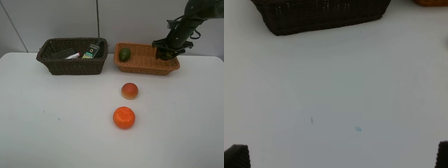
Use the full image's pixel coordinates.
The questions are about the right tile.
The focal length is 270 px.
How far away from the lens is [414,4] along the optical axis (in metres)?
0.624

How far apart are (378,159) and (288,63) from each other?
228 mm

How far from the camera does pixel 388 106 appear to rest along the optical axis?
45.2 cm

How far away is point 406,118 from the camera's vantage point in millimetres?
441

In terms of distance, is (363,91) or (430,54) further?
(430,54)

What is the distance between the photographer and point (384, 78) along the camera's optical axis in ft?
1.602

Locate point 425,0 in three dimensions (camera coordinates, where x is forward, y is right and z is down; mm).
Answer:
(589, 190, -178)

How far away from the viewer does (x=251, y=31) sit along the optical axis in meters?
0.533

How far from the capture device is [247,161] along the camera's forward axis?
0.109 metres

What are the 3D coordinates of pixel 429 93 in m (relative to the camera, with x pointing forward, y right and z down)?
(0.473, 0.160, 0.016)

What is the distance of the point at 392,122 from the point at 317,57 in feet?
0.592

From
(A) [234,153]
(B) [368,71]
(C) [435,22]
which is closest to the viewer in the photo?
(A) [234,153]

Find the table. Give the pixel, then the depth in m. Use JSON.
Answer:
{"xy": [324, 88], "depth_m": 0.465}

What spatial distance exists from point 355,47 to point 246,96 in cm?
22.1

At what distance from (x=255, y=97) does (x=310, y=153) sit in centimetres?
13.2

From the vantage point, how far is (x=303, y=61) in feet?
1.635

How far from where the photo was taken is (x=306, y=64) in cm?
49.5

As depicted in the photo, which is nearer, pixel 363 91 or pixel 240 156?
pixel 240 156
